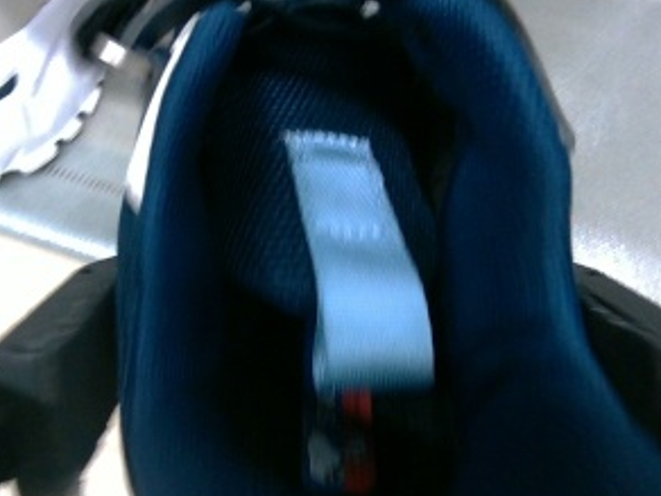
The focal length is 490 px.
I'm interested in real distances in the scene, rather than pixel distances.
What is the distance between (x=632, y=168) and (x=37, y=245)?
21.3cm

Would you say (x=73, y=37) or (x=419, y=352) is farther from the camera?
(x=73, y=37)

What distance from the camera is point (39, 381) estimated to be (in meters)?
0.059

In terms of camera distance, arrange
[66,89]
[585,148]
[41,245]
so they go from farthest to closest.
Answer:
[585,148], [66,89], [41,245]

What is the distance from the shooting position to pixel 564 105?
7.94 inches

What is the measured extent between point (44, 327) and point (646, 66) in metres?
0.243

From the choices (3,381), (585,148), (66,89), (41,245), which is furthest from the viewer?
(585,148)

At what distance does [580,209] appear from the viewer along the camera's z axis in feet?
0.600

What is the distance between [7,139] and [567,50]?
0.221 metres

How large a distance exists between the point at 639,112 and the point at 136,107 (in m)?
0.195

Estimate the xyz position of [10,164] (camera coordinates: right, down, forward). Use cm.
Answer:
(-11.0, -2.9, 15.9)

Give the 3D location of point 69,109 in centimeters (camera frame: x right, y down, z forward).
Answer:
(-9.5, -5.0, 17.1)

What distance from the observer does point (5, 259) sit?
14.9cm

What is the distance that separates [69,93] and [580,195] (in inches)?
7.48

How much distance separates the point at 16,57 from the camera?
175mm

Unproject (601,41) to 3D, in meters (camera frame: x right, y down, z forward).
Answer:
(0.114, -0.087, 0.218)

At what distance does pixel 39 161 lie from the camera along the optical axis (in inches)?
6.34

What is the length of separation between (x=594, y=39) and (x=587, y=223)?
0.297 feet

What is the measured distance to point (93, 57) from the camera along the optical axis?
0.180 meters

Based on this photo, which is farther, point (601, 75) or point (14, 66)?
point (601, 75)

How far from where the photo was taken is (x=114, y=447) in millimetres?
130

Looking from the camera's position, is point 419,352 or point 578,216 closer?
point 419,352

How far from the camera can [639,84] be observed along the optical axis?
211mm
